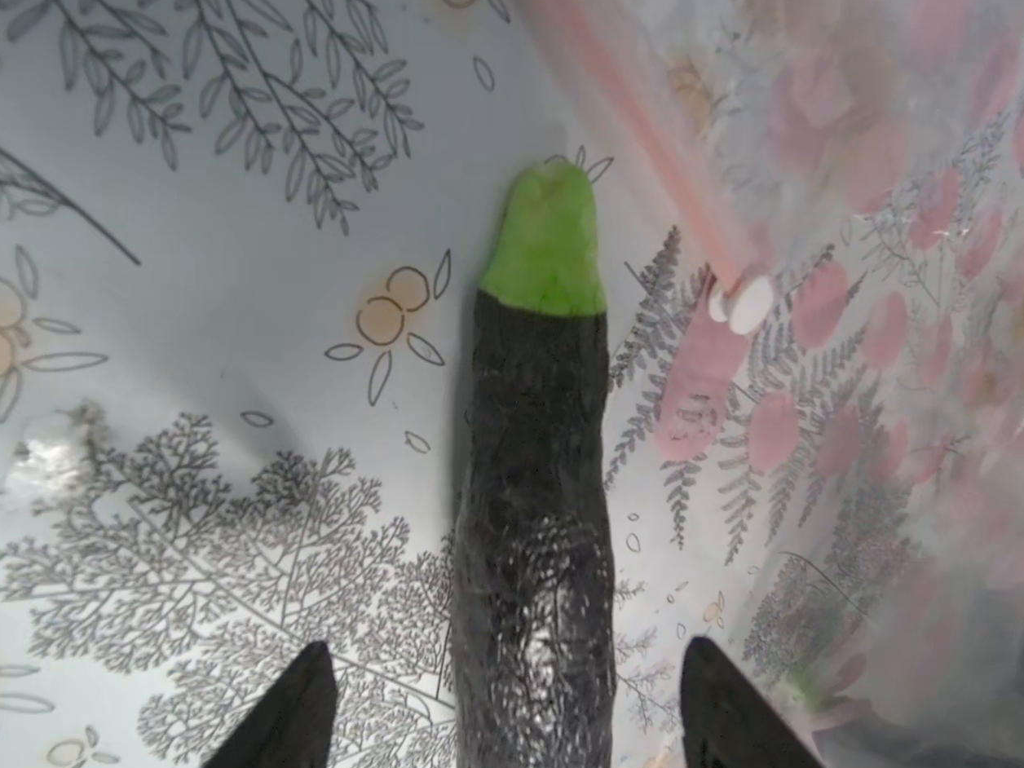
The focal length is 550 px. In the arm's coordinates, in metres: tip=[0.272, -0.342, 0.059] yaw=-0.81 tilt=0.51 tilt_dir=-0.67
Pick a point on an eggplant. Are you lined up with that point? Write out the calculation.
Eggplant: at (536, 501)
Going straight down, the gripper lands at: (419, 523)
Offset right in the picture ≈ 0.015 m
Offset up in the picture ≈ 0.017 m
Picture right, in the arm's axes = (cos(yaw), sin(yaw)) = (cos(-0.81), sin(-0.81)) = (0.689, -0.724)
Picture up, in the arm's axes = (-sin(yaw), cos(yaw)) = (0.724, 0.689)
Move = offset right * picture right + offset up * picture up = 0.015 * (0.689, -0.724) + 0.017 * (0.724, 0.689) = (0.023, 0.001) m
Target = tip + move = (0.272, -0.342) + (0.023, 0.001) = (0.295, -0.341) m
Length of the move = sqrt(0.023^2 + 0.001^2) = 0.023 m
Lined up (within 0.02 m)? 0.023 >= 0.02, so no
